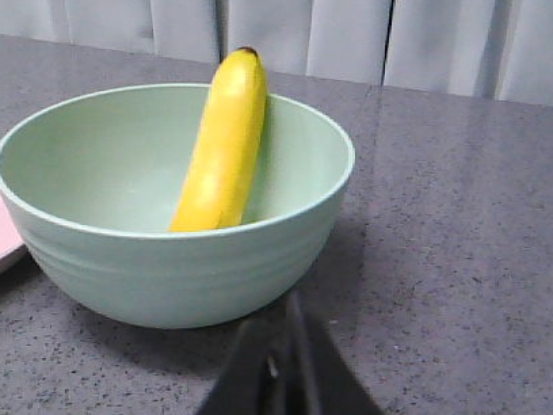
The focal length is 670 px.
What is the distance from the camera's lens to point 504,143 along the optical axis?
639 mm

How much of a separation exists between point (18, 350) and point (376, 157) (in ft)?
1.151

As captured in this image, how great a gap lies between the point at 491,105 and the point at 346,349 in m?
0.444

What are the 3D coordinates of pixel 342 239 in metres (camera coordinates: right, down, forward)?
(0.047, 0.023, 0.480)

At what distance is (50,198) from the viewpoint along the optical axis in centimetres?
40.8

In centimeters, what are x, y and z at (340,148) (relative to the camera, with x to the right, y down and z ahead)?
(3.8, -3.5, 39.3)

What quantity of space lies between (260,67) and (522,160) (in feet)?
0.959

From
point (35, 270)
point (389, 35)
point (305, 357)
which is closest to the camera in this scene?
point (305, 357)

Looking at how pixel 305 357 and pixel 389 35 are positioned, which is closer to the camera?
pixel 305 357

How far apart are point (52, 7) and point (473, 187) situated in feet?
1.892

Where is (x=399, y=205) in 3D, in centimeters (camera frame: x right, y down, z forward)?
(9.7, -0.2, 52.6)

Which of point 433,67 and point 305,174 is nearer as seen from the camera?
point 305,174

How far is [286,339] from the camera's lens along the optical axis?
0.109 meters

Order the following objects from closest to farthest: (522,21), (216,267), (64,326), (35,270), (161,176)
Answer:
(216,267) < (64,326) < (35,270) < (161,176) < (522,21)

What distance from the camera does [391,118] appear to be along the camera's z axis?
2.240 ft

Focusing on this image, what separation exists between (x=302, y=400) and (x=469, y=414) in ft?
0.920

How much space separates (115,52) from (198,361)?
0.571m

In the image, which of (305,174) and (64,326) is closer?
(64,326)

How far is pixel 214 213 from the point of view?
0.399 m

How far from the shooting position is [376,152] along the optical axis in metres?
0.610

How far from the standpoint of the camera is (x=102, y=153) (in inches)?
17.61

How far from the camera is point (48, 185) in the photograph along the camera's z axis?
407mm

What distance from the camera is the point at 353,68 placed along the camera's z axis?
0.770 m
